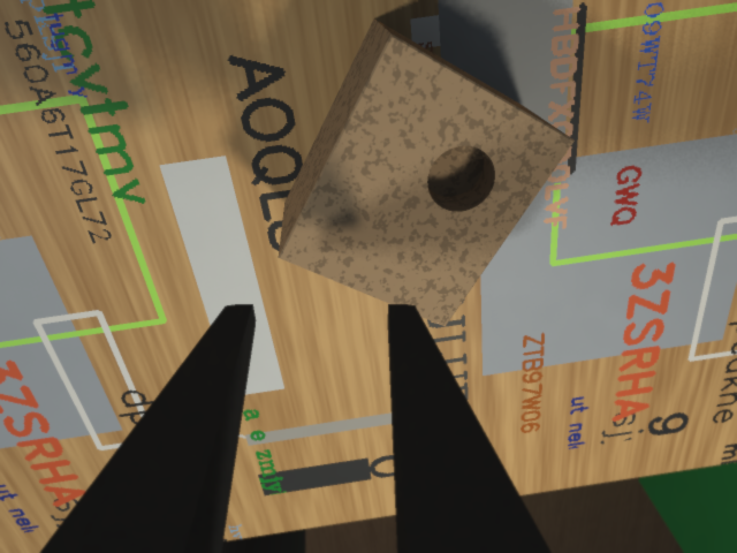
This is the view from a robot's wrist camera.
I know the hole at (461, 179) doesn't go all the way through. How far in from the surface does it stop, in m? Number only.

0.013

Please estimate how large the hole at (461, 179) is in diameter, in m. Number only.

0.020

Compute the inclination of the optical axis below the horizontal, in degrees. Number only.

60

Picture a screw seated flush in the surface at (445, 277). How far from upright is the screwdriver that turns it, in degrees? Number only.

0

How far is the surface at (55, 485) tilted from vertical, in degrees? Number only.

90

